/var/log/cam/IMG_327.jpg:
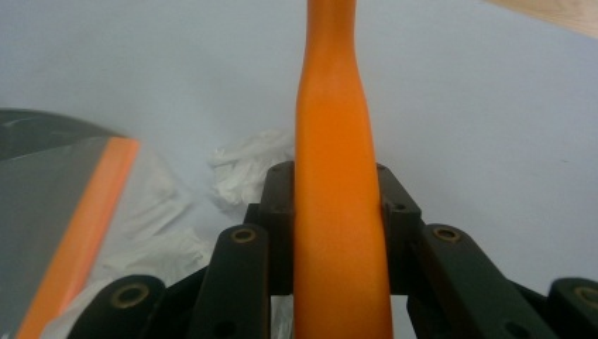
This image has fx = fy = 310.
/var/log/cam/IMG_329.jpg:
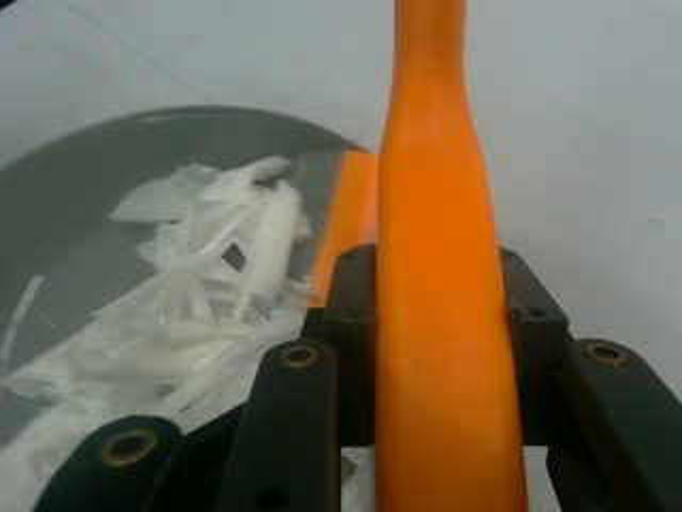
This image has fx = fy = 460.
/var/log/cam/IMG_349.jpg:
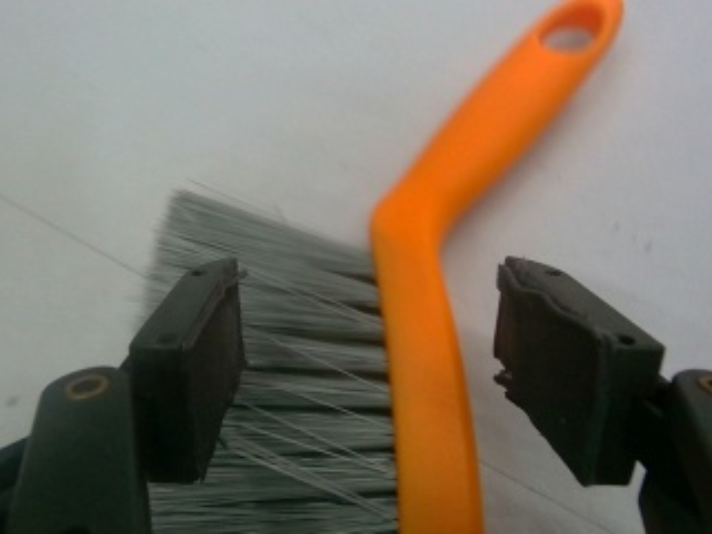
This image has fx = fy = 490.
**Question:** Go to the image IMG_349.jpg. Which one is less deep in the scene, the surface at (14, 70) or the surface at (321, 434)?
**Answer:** the surface at (321, 434)

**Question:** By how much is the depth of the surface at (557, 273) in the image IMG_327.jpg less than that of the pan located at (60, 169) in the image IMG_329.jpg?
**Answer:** 6.7 cm

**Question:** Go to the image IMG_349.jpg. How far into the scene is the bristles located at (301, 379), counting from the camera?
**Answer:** 10.9 cm

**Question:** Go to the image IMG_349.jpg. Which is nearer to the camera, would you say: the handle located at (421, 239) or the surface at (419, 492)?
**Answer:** the surface at (419, 492)

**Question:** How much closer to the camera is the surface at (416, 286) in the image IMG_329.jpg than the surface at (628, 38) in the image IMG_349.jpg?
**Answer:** 8.7 cm

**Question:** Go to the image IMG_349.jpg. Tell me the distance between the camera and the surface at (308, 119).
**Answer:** 16.4 cm

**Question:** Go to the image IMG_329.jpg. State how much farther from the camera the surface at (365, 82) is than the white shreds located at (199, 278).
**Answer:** 3.9 cm

